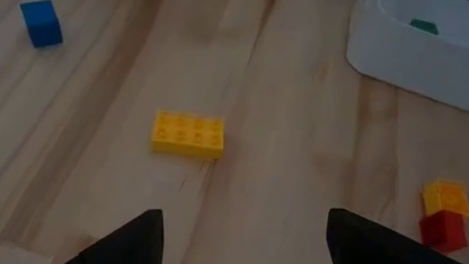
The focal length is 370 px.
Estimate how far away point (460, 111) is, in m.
0.442
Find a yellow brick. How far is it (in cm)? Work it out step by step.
Pixel: (187, 134)
Edges: (152, 129), (223, 141)
Size in the image = sqrt((223 - 152)^2 + (141 - 129)^2) = 72 px
Physical size ≈ 6.4 cm
Depth = focal length * physical size / size in the image = 370 * 6.4 / 72 = 32.9 cm
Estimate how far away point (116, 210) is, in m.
0.304
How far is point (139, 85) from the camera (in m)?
0.368
